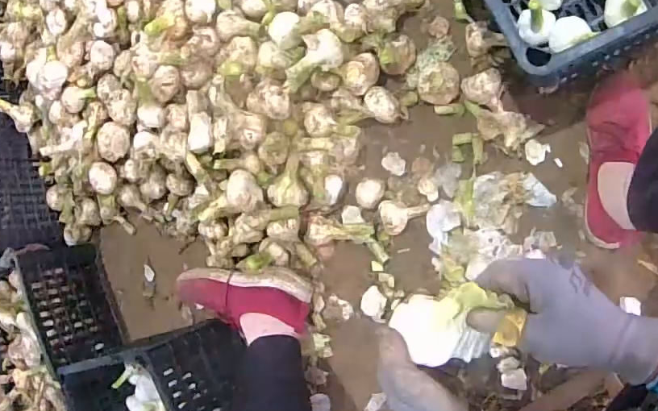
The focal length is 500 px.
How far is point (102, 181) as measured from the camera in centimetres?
81.0

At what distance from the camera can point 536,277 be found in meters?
0.315

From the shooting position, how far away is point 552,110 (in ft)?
2.059

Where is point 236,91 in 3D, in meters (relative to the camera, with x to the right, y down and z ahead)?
(-0.141, -0.162, 0.709)

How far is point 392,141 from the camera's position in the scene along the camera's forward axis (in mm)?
723

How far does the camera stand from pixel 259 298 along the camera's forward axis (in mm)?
763

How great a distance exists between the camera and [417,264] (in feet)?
2.432

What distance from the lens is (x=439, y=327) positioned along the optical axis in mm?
358

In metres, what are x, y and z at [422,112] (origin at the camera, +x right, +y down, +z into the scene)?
(0.134, -0.134, 0.698)

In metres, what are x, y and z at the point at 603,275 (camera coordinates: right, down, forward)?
(0.378, 0.109, 0.617)

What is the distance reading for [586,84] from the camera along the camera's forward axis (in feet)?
1.974

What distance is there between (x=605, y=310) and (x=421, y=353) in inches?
5.54

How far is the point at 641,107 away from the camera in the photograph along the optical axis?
1.816ft
